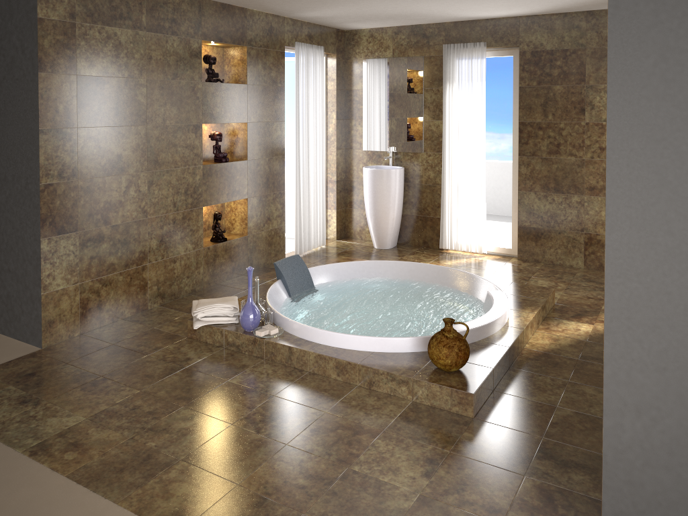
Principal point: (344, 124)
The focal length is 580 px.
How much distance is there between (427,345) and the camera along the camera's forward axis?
343 centimetres

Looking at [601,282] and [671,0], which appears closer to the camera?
[671,0]

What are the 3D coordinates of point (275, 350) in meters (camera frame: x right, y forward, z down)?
(-0.42, 3.56, 1.38)

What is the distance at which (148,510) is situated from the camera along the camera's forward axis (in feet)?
7.37

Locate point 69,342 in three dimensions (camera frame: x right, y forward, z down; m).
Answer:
(-1.82, 3.85, 1.45)

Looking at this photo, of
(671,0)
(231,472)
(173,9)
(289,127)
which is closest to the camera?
(671,0)

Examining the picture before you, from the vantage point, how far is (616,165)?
199 cm

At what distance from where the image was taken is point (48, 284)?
3792 millimetres

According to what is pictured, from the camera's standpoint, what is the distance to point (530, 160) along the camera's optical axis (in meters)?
5.88

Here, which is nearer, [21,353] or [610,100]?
[610,100]

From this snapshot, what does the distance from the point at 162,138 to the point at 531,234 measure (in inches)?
147

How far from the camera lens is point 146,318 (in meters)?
4.32

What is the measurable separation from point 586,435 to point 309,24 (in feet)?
15.3

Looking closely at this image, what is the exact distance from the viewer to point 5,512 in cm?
224

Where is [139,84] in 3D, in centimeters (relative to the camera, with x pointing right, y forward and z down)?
(-155, 440, -30)

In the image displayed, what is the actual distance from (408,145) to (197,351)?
3522 mm

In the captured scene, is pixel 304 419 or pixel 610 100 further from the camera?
pixel 304 419

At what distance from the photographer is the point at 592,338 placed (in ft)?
12.9

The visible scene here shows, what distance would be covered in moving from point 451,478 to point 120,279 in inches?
110

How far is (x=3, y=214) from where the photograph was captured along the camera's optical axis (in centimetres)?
396

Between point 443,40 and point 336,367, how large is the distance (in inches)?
156

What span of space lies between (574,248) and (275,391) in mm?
3635

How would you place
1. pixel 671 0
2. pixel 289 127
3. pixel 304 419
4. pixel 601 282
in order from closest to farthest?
pixel 671 0 → pixel 304 419 → pixel 601 282 → pixel 289 127
